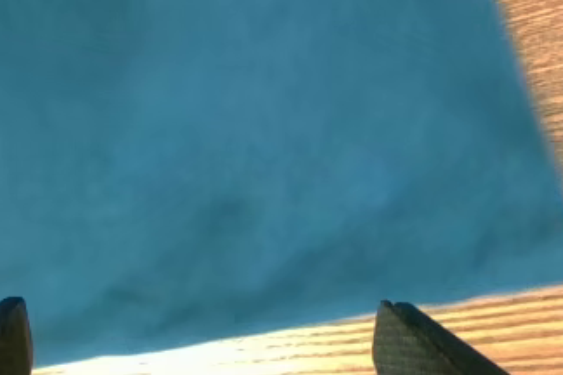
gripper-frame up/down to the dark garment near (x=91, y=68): up: 0.005 m
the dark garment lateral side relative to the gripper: left
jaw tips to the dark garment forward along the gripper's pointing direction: 0.115 m
